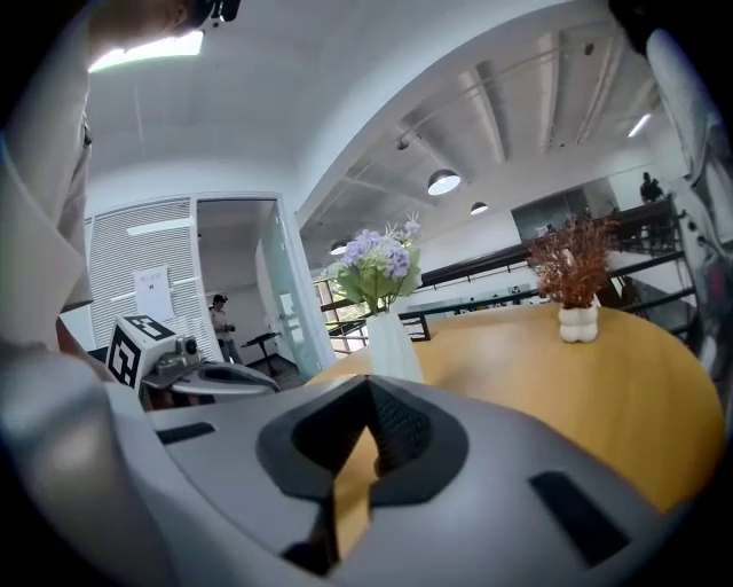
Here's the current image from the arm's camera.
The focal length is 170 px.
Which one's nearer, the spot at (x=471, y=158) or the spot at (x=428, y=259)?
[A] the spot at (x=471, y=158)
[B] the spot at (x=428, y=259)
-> A
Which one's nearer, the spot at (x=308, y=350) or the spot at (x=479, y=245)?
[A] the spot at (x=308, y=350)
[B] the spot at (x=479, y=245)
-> A
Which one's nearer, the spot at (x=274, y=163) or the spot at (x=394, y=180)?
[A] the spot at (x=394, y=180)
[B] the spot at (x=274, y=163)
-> B
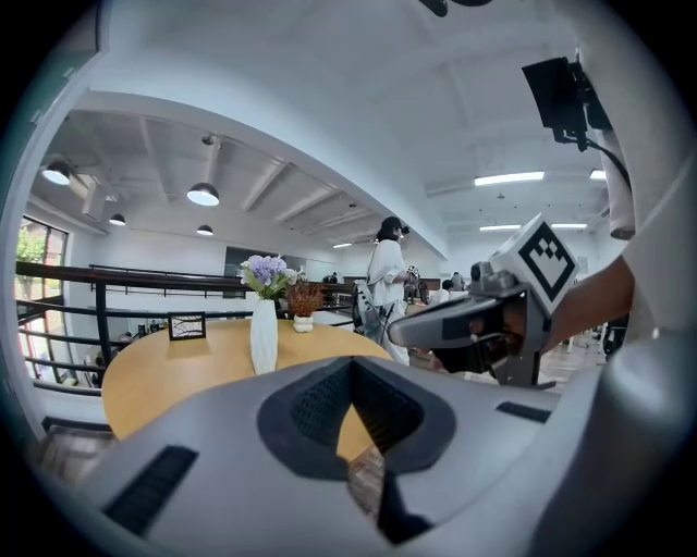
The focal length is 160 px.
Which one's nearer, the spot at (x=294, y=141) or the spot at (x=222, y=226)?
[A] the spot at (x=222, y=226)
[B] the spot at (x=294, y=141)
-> B
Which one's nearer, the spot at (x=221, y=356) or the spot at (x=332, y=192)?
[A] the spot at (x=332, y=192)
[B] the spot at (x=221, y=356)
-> B
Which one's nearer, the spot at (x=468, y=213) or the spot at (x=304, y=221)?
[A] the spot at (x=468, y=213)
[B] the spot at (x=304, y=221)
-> A
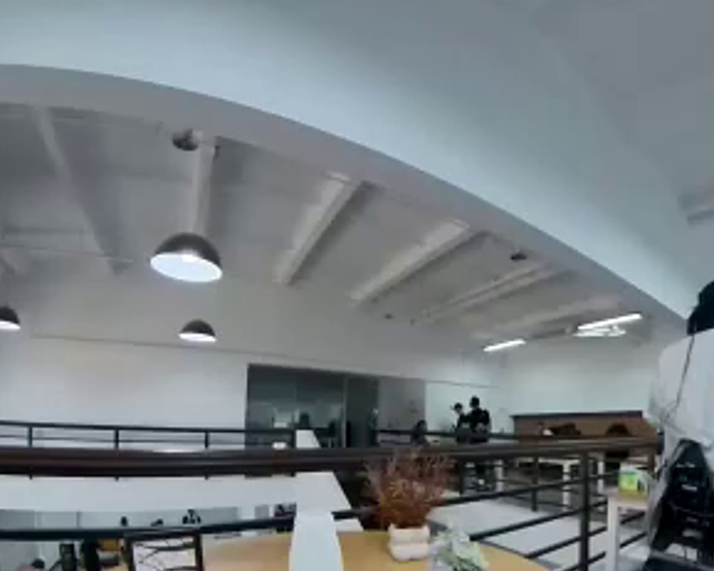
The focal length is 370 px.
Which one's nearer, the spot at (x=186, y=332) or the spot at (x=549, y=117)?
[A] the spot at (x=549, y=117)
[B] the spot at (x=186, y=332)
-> A
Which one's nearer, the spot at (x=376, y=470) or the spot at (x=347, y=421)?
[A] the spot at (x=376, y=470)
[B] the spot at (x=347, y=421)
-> A
